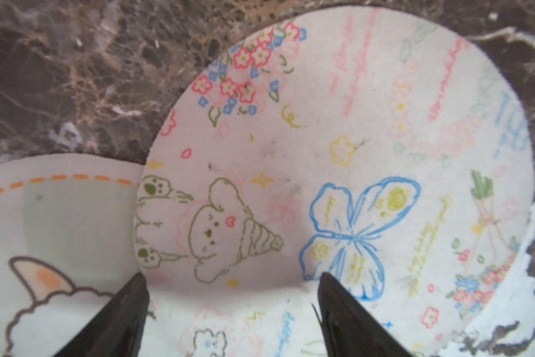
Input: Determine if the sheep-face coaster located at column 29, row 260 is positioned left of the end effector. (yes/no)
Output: Yes.
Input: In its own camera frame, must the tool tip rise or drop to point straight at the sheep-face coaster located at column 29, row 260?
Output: Up.
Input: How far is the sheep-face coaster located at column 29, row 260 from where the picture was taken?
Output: About 8.8 cm.
